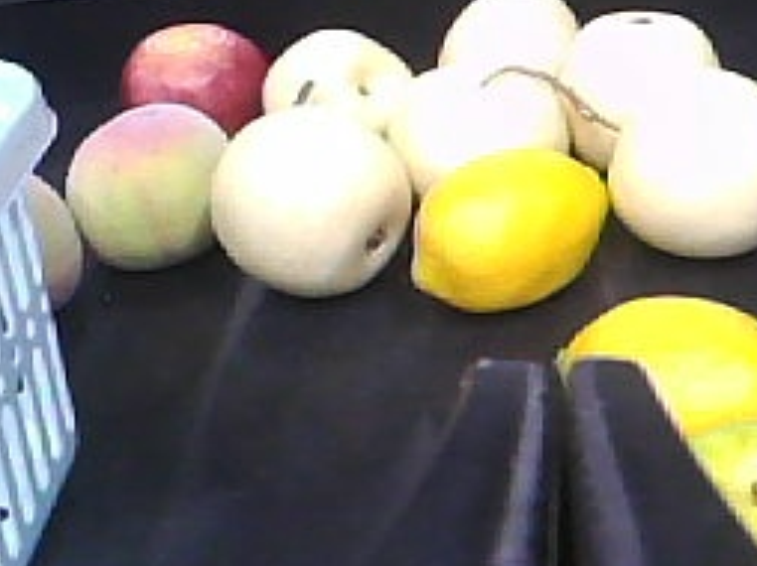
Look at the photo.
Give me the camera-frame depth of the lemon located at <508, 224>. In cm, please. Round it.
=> 60cm.
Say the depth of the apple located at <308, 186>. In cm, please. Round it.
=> 62cm.
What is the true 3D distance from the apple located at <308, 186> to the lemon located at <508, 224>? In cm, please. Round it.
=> 9cm.
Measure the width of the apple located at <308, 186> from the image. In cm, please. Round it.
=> 9cm.
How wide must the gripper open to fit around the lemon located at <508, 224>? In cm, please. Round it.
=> 8cm.
